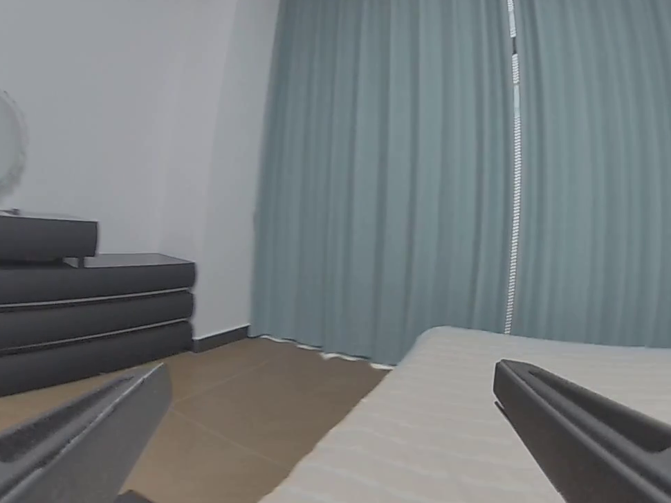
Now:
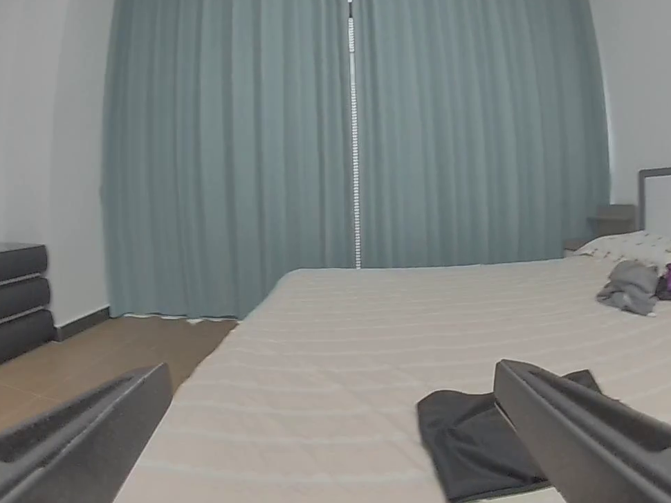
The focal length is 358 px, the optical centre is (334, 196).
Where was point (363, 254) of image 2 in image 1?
[514, 317]
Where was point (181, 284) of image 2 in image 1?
[320, 317]
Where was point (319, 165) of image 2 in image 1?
[476, 213]
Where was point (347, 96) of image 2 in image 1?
[511, 140]
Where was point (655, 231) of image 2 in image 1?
out of view
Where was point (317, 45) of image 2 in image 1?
[480, 83]
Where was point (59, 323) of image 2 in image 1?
[198, 336]
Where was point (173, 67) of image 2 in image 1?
[332, 103]
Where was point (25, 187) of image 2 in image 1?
[183, 207]
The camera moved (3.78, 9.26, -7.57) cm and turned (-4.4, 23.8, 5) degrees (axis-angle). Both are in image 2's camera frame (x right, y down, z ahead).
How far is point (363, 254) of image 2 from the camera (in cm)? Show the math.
Same point in image 1: (514, 317)
Lens distortion: too large to triangulate
Depth by eye ~ 204.5 cm
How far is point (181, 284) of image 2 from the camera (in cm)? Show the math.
Same point in image 1: (320, 317)
Lens distortion: too large to triangulate
Depth by eye ~ 212.2 cm
